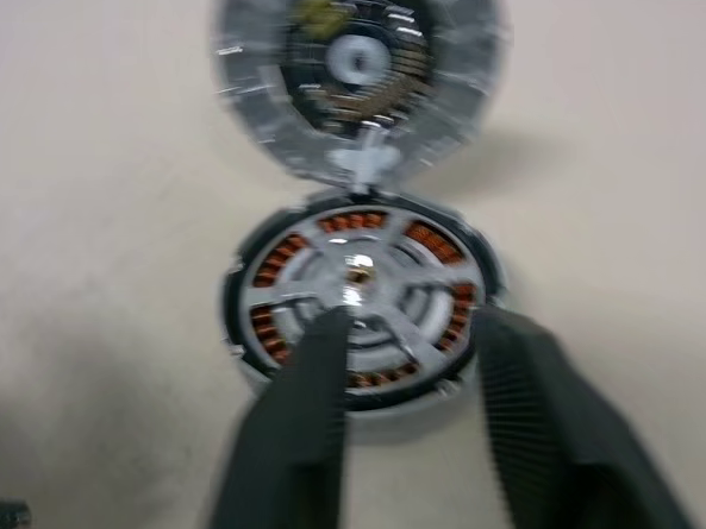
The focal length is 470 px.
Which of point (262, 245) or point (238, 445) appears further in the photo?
point (262, 245)

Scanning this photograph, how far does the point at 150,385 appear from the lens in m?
0.171

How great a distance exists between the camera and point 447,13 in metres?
0.148

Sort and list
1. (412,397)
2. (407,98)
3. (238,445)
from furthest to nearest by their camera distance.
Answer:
(407,98), (412,397), (238,445)

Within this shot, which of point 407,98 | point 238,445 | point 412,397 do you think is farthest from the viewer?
point 407,98

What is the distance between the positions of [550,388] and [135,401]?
148mm

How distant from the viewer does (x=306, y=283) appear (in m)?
0.164

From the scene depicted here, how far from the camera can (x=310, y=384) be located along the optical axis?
7.2 cm

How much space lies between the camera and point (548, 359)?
0.242ft

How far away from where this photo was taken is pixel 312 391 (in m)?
0.071

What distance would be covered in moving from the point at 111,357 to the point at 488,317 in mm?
150

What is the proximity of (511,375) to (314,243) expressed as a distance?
0.107 m

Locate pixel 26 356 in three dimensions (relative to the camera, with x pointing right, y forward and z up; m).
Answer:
(-0.127, 0.182, -0.036)

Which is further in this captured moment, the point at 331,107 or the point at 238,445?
the point at 331,107

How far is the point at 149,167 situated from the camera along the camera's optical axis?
0.812 feet

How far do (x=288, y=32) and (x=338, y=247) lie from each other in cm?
7.5

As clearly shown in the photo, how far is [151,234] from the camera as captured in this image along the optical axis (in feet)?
0.714

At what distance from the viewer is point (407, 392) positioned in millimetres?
132

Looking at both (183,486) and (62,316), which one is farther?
(62,316)

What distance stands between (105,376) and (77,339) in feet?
0.077

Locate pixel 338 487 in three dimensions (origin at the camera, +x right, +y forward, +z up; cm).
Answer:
(-0.2, 6.8, -3.3)

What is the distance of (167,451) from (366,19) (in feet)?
0.515

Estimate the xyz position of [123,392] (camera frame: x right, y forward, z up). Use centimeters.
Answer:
(-8.3, 16.9, -4.7)
